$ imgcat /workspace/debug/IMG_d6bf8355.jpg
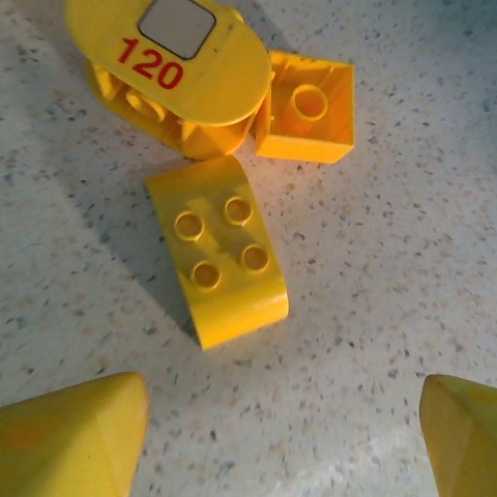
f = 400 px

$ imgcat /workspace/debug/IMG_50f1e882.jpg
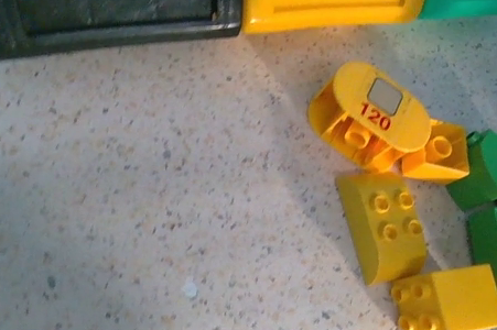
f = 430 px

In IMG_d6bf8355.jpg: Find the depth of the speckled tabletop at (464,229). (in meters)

0.174 m

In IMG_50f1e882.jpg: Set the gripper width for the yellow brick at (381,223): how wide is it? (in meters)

0.036 m

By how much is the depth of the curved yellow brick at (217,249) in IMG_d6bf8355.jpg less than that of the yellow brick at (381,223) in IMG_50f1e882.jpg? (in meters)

0.099 m

